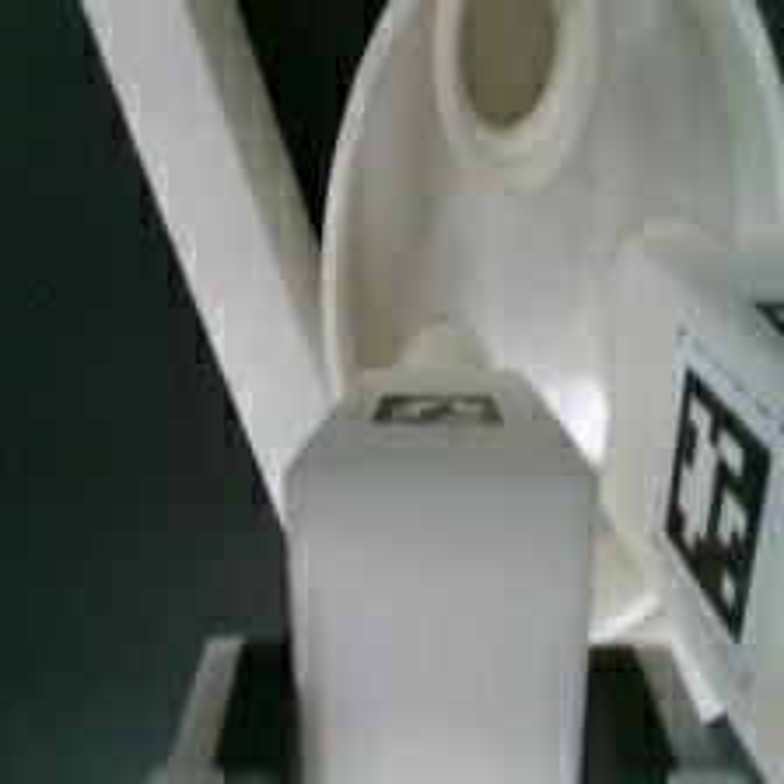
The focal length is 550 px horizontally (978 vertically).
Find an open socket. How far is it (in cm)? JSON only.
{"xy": [509, 71], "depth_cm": 13.4}
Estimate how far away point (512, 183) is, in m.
0.133
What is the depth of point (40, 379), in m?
0.174
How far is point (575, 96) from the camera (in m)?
0.129
